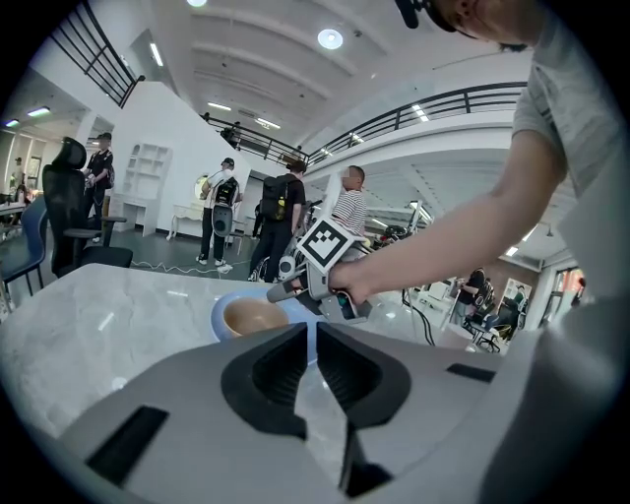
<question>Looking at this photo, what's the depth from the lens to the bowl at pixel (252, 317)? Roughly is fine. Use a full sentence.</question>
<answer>The camera is separated from the bowl at pixel (252, 317) by 0.28 m.</answer>
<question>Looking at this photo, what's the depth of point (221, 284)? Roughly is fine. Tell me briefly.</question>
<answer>The camera is separated from point (221, 284) by 0.40 m.</answer>
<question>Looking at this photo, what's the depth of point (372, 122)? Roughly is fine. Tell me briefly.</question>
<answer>The camera is separated from point (372, 122) by 2.57 m.</answer>
